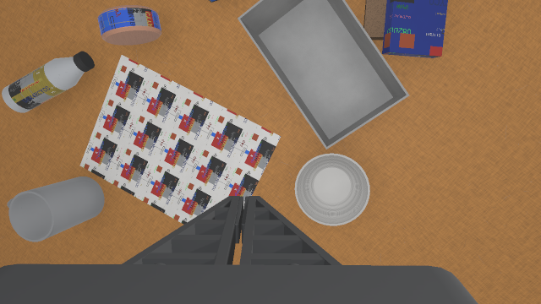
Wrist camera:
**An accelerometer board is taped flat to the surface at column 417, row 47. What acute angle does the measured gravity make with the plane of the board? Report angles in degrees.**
69°.

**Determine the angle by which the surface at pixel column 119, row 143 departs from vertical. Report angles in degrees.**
90°.

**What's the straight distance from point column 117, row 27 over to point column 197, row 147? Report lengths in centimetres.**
20.8 cm.

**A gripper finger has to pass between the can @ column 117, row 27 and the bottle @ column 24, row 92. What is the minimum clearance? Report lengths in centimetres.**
5.7 cm.

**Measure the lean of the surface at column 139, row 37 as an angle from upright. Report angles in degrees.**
0°.

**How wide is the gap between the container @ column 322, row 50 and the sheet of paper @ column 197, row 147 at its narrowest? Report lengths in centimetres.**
5.6 cm.

